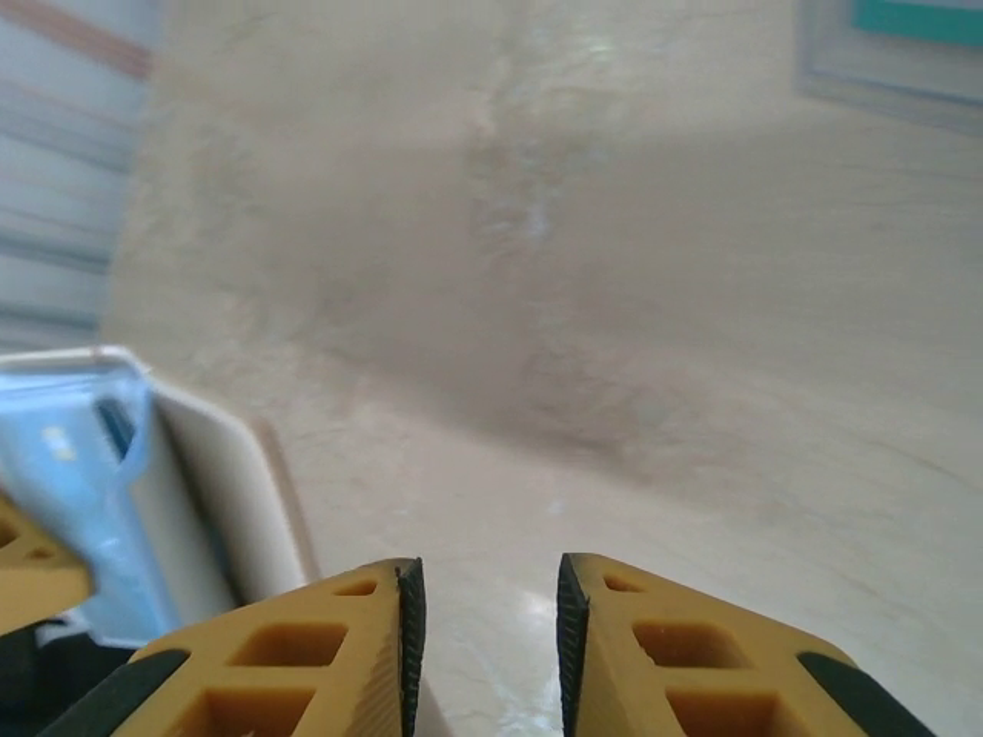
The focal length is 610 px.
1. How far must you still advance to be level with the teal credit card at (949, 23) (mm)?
142 millimeters
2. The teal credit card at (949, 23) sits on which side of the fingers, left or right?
right
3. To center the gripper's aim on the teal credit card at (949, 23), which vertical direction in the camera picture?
up
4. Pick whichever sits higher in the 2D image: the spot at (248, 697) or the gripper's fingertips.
the gripper's fingertips
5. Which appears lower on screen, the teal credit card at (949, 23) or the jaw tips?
the jaw tips
